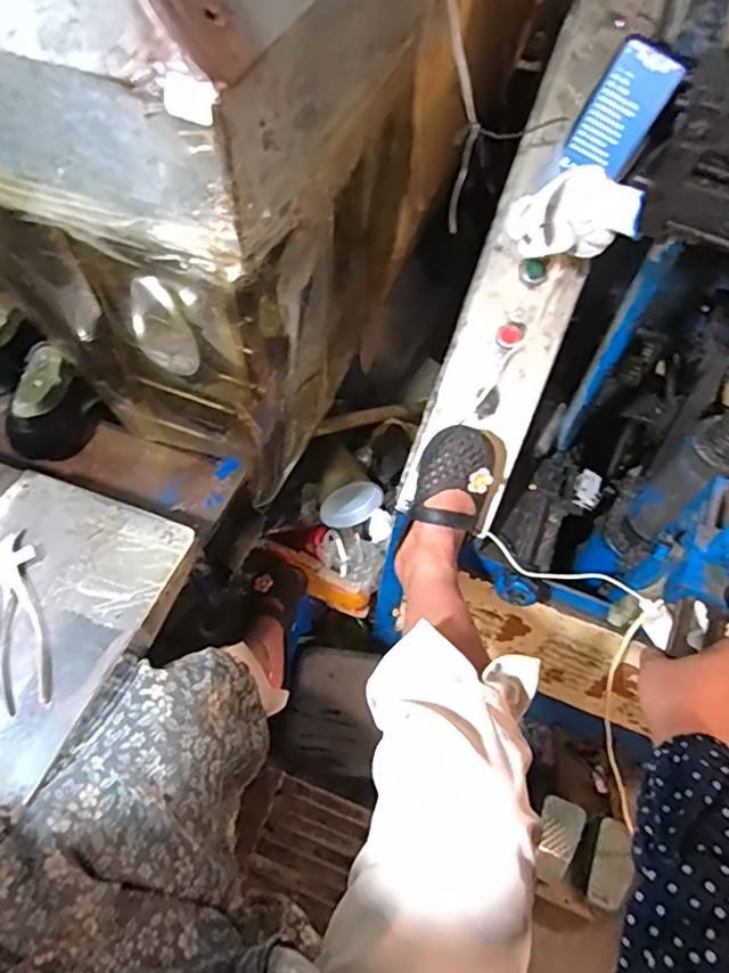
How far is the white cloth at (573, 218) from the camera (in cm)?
69.4
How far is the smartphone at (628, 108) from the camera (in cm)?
73.0
